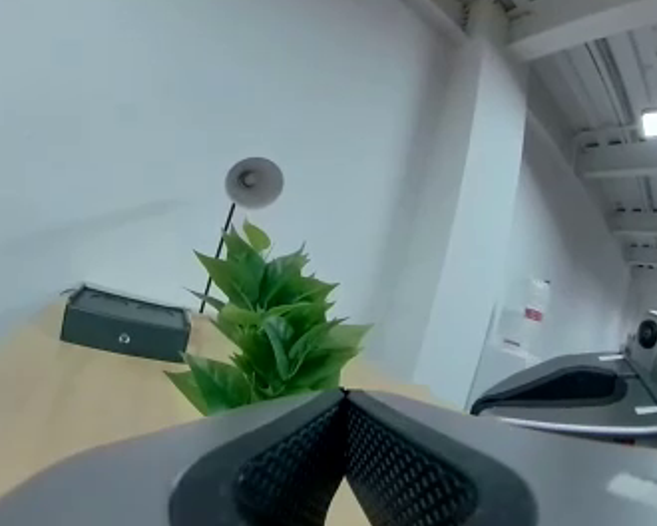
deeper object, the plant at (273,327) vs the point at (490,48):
The point at (490,48)
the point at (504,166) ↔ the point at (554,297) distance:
5.6 ft
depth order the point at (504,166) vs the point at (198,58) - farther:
The point at (504,166)
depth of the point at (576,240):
8.3 ft
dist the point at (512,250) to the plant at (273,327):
7.1 ft
